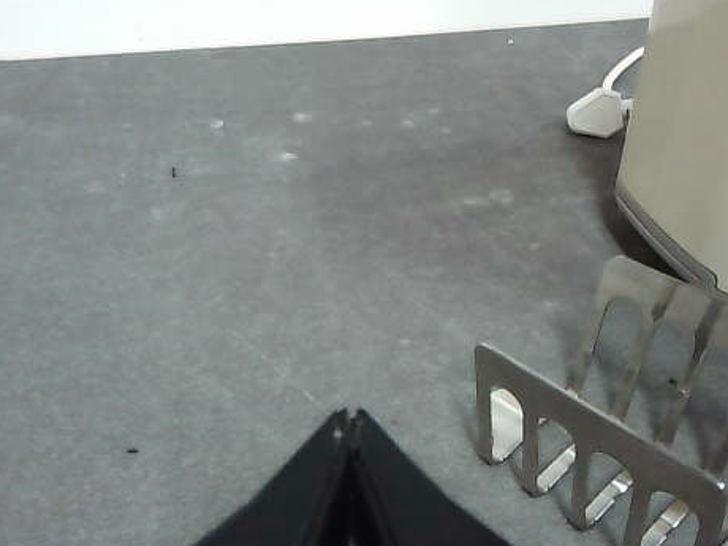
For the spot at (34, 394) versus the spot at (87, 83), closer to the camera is the spot at (34, 394).
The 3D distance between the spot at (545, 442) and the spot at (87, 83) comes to 509 mm.
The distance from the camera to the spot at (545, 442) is 267 mm.
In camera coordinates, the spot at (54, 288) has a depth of 356 mm.
